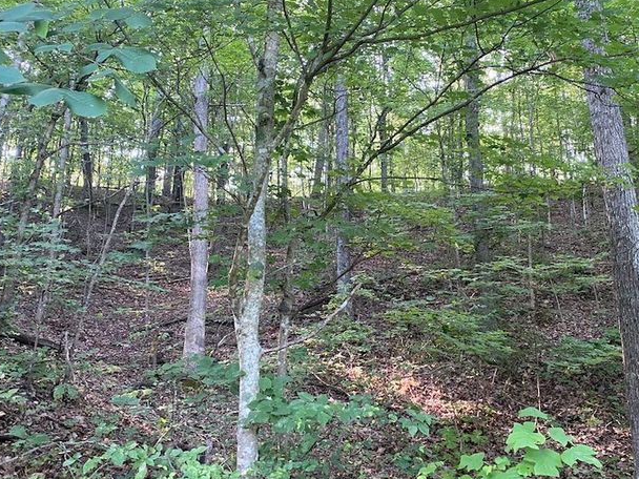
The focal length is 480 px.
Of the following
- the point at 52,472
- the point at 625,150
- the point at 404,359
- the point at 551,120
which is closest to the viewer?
the point at 52,472

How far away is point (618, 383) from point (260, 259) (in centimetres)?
852

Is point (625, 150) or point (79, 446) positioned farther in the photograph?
point (625, 150)

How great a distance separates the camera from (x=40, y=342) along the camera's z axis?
6.46m

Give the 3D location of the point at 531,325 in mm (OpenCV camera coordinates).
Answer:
(4203, 1696, 9563)

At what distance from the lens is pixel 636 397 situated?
6024mm

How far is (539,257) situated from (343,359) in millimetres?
6473

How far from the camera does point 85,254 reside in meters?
13.6

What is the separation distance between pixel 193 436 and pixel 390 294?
6763mm

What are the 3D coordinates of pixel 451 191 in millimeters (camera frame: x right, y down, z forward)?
(2168, -787, 7882)

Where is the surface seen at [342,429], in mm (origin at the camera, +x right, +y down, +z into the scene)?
(240, 1992, 5117)

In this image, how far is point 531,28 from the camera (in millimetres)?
2824

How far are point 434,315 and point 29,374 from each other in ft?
16.2

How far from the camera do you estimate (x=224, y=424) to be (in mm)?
5063

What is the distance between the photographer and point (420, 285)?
11.7 meters

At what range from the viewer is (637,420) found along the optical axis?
236 inches

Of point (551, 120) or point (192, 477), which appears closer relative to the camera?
point (192, 477)

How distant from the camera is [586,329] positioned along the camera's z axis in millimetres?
10075

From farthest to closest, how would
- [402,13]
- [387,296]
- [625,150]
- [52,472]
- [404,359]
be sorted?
[387,296] > [404,359] > [625,150] > [52,472] > [402,13]

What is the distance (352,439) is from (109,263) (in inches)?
159

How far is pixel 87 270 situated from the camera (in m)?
6.55

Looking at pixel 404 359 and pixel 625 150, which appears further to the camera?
pixel 404 359

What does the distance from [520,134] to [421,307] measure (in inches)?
529
